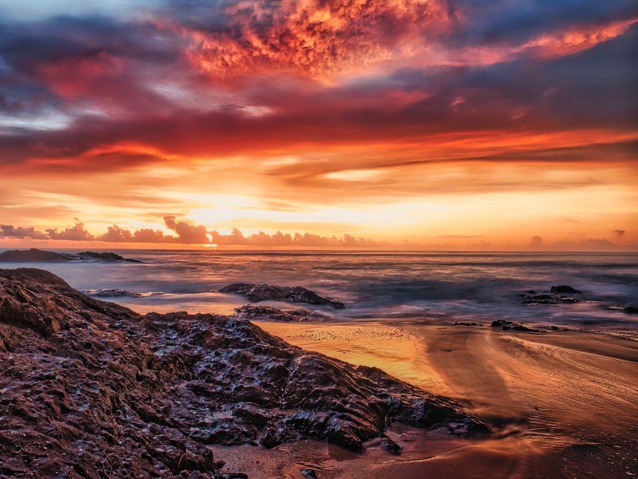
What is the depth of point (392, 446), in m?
4.344
